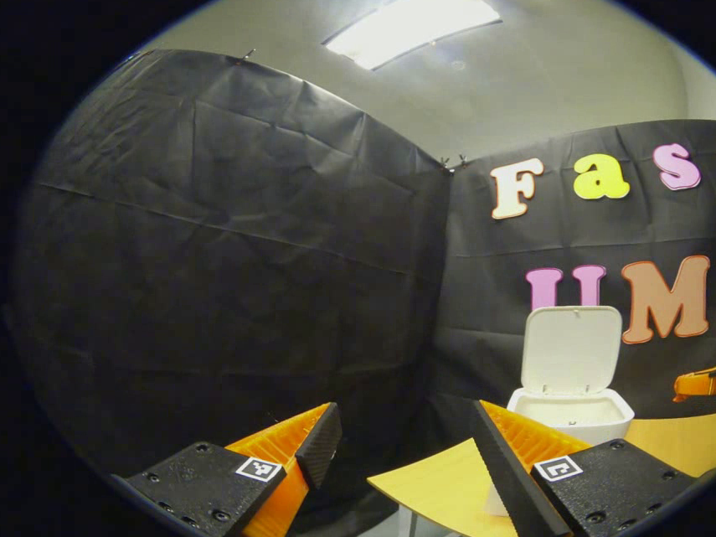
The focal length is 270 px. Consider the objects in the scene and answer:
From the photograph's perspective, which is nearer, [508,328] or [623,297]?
[623,297]

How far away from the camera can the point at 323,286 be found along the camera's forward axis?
727 millimetres

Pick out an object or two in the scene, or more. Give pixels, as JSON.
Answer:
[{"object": "white leg", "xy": [405, 533]}]

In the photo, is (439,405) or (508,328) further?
(439,405)

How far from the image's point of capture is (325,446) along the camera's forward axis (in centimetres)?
10.6

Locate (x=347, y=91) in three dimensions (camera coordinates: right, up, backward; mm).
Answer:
(-202, 1905, -2008)

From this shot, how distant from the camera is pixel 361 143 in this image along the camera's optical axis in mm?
873

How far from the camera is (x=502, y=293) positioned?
35.70 inches

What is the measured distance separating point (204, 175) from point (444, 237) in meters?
1.027

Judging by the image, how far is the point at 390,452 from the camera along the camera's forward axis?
0.816m

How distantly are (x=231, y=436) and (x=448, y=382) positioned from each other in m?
0.927

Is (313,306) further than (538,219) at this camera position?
No

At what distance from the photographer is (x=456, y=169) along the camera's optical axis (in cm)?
129.6

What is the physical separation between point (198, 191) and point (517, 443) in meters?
0.686

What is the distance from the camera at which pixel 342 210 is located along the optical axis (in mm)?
794

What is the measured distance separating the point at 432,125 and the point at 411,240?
6.765 ft

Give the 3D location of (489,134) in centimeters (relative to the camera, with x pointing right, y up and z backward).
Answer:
(111.5, 141.7, -190.3)

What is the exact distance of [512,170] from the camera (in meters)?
0.997
